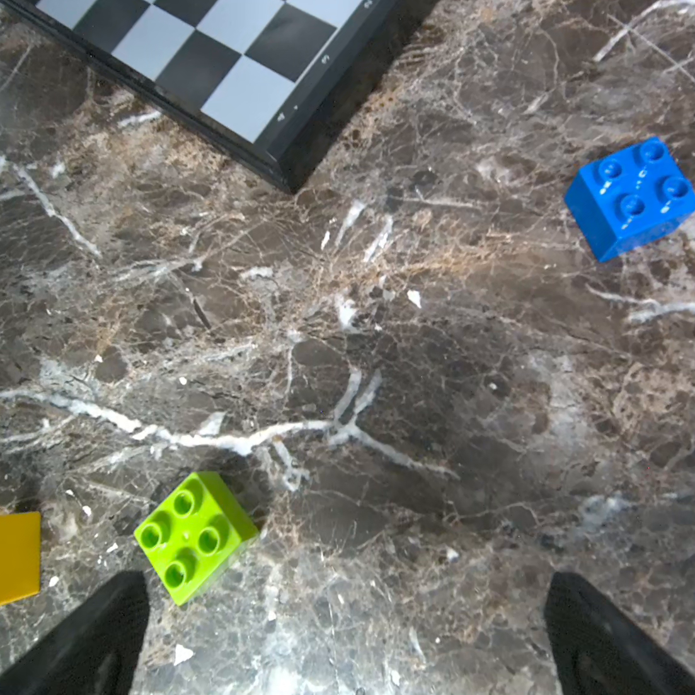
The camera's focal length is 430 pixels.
From the camera's perspective, is 'to the left of the blue square brick at x=632, y=197' a wrong description of where the lime brick at x=195, y=530 is?
(A) no
(B) yes
A
If this photo were rotated 90 degrees counterclockwise, would the lime brick at x=195, y=530 be above or below the blue square brick at x=632, y=197?
(A) above
(B) below
B
Looking from the bottom of the picture upward, is the blue square brick at x=632, y=197 seen later than the lime brick at x=195, y=530?
(A) yes
(B) no
A
Suppose the left side of the image were blacked out. Would the part of the checkered board at x=225, y=34 be hidden?
(A) no
(B) yes
B
If someone accidentally deleted half the image and the part of the checkered board at x=225, y=34 vanished, which half went, right or left?
(A) left
(B) right
A
With scissors working down from the picture's top, which of the blue square brick at x=632, y=197 or the lime brick at x=195, y=530 do they reach first?
(A) the blue square brick
(B) the lime brick
A
